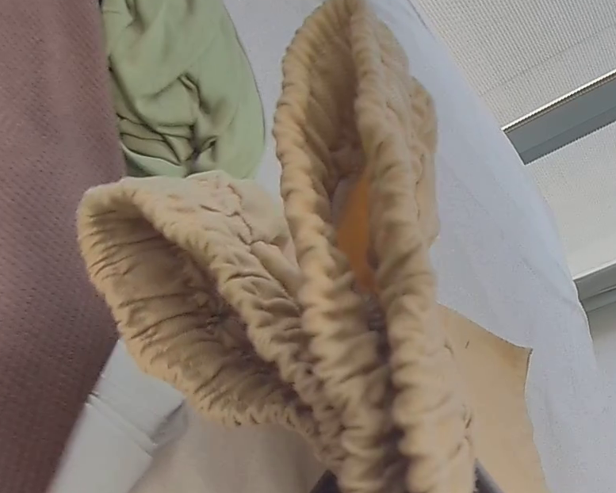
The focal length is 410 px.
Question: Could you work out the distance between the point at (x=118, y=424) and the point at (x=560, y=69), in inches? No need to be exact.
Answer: 60 in

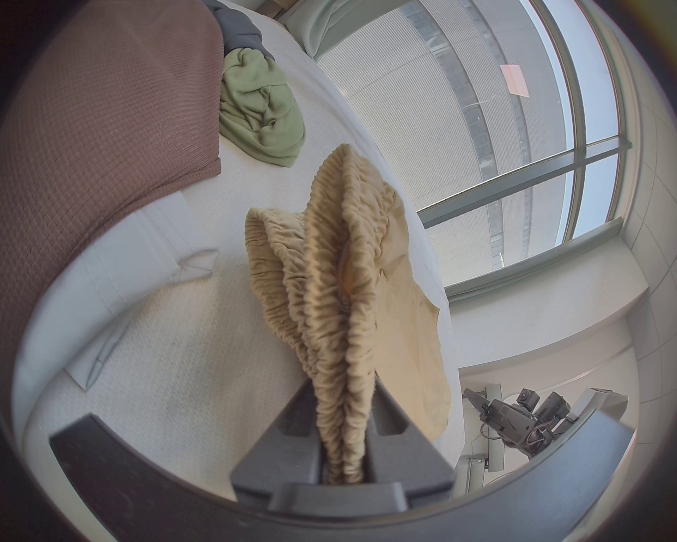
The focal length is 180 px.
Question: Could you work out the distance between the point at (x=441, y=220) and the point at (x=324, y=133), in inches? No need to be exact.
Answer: 52 in

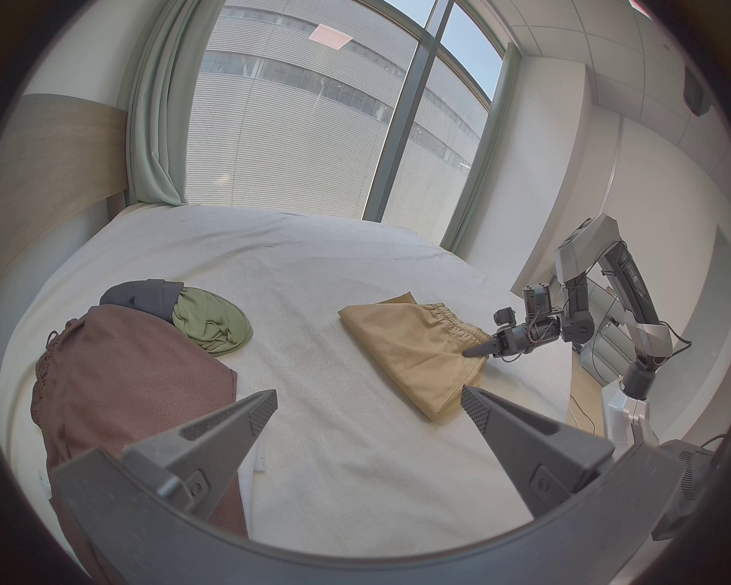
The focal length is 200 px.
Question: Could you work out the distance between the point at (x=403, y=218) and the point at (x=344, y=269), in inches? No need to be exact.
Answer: 50 in

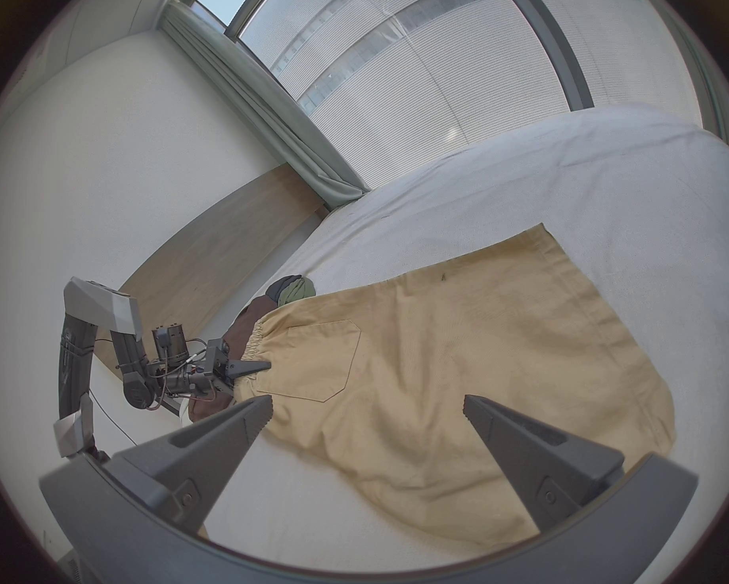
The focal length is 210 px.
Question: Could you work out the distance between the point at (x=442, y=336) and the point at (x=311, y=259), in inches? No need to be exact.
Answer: 24 in

